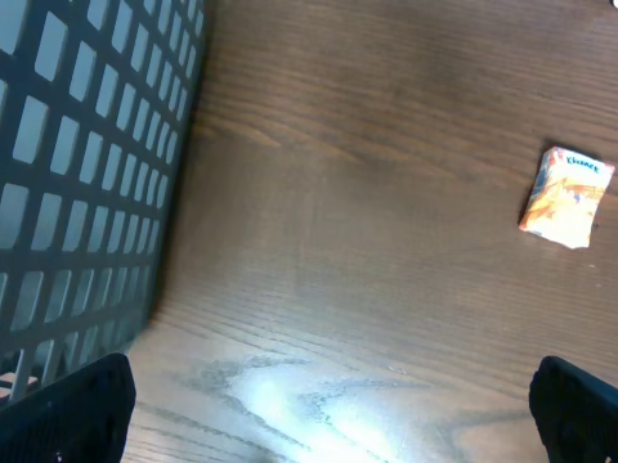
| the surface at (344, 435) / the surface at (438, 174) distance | 24.4 cm |
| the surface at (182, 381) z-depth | 37.6 cm |
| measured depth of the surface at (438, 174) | 37.1 cm |
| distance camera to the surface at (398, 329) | 36.3 cm |
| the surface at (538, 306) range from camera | 35.4 cm |
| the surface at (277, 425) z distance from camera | 36.6 cm |
